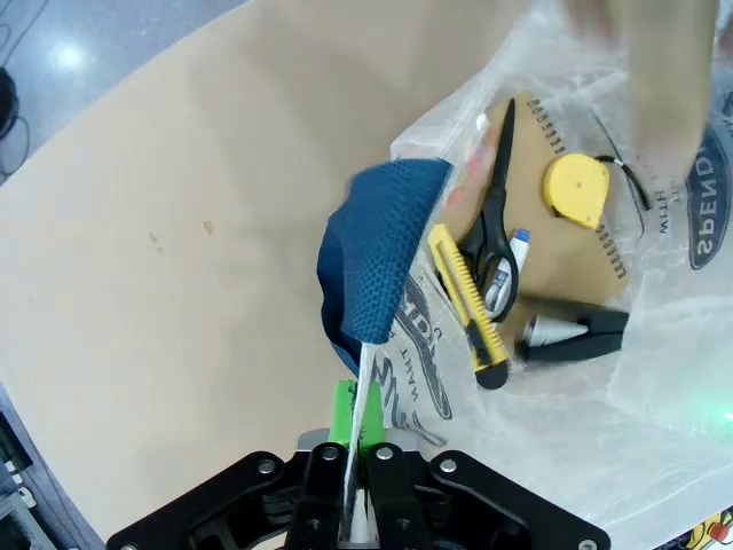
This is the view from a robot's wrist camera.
Does the spot at pixel (55, 206) appear deeper in the image than the spot at pixel (485, 499)?
Yes.

Find the distance between the spot at pixel (400, 512) and the camera. Give it in mm. Reply in plain English.
The distance between the lens and the spot at pixel (400, 512) is 79 mm.

Is the spot at pixel (406, 479) in excess of 51 mm from the lens?
Yes.

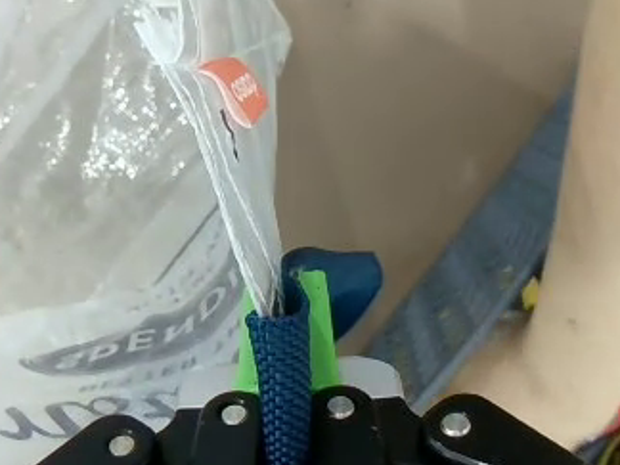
Does the spot at pixel (473, 184) appear deeper in the image than the spot at pixel (249, 247)?
Yes.

Find the distance between the spot at pixel (502, 113) and the camera. Give it in mm. Reply in plain English.
The distance between the lens and the spot at pixel (502, 113) is 381 mm.

Is the spot at pixel (362, 199) in excess of 200 mm from the lens?
Yes.

